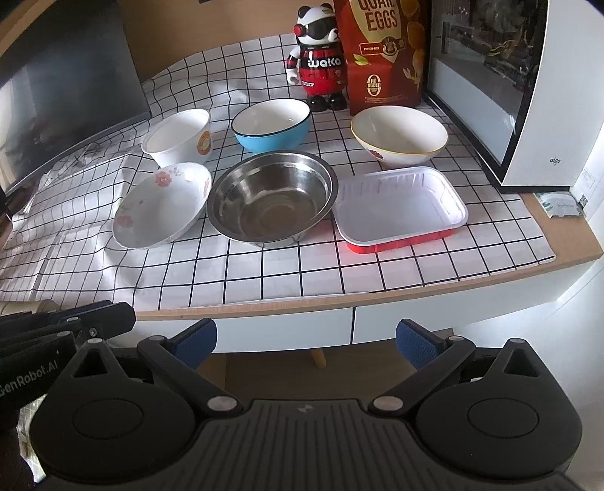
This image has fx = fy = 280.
Prompt: The floral bowl at pixel <163, 204> is how far from the camera? Reply in plain English.
Response: Approximately 17.5 inches.

Prompt: The white cup-bowl at pixel <178, 136> is how far from the camera? Reply in plain English.
Response: Approximately 19.8 inches.

Prompt: The panda robot toy at pixel <319, 68> is how far from the camera? Reply in plain English.
Response: Approximately 18.6 inches.

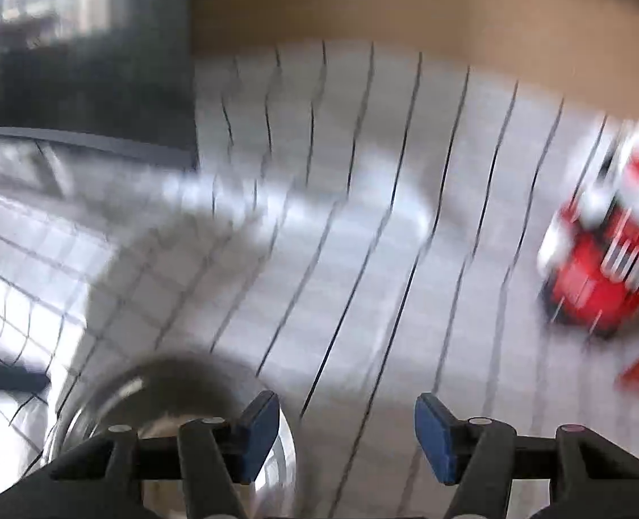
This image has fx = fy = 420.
Prompt: The steel bowl at pixel <159, 402> is how far from the camera? Reply in plain English.
Response: Approximately 11.9 inches.

Prompt: The gridded cloth at pixel <341, 237> is how far from the camera? Reply in plain English.
Response: Approximately 17.0 inches.

Prompt: Pixel <8, 473> is how far from the camera? Reply in plain English.
Response: Approximately 10.3 inches.

